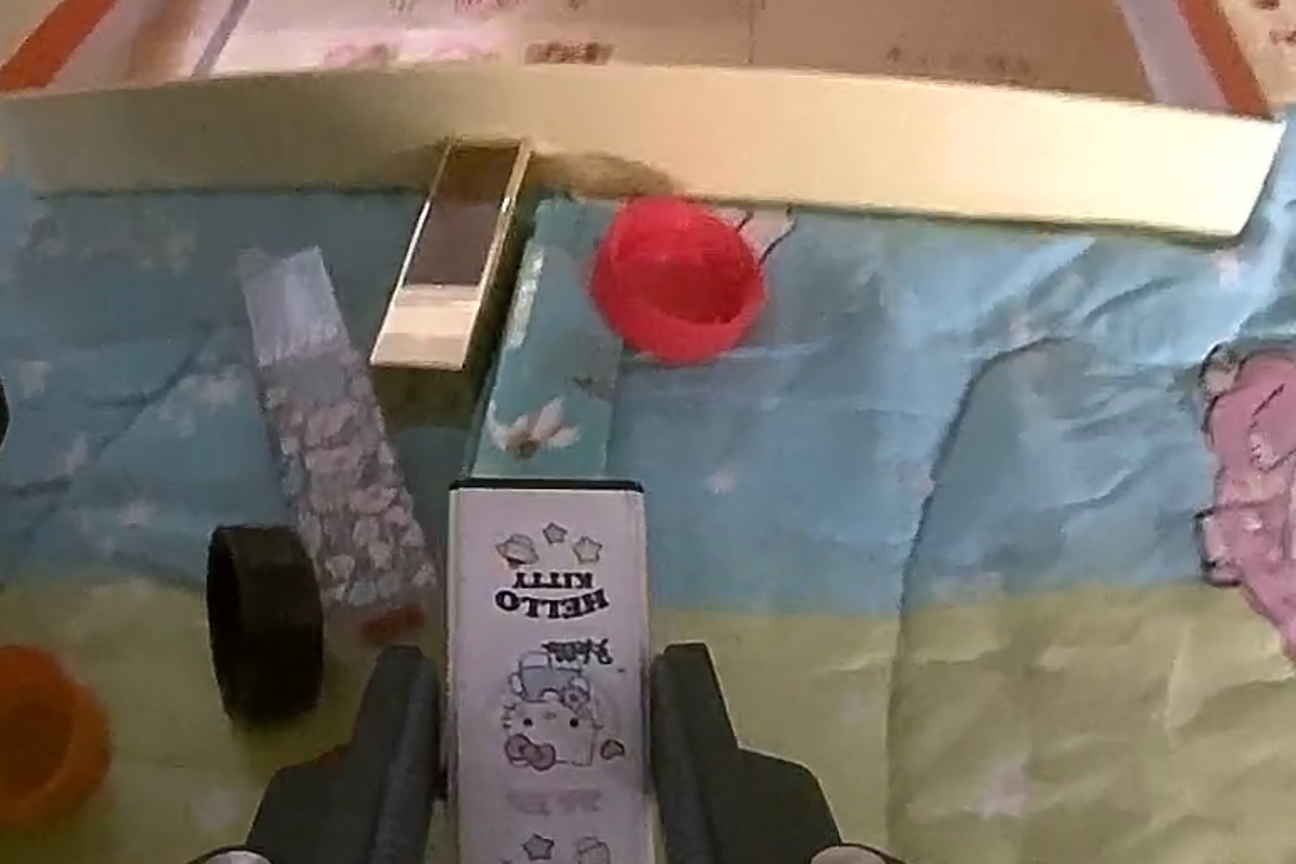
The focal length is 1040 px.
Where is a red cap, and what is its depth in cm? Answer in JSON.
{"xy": [676, 273], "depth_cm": 18.4}
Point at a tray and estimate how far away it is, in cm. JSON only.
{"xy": [654, 131], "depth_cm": 20.0}
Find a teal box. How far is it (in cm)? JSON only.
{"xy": [562, 382], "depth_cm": 17.7}
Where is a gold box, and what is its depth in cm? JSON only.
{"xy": [454, 268], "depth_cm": 18.8}
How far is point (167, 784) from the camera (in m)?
0.15
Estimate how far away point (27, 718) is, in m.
0.15
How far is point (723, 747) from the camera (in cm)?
9.5
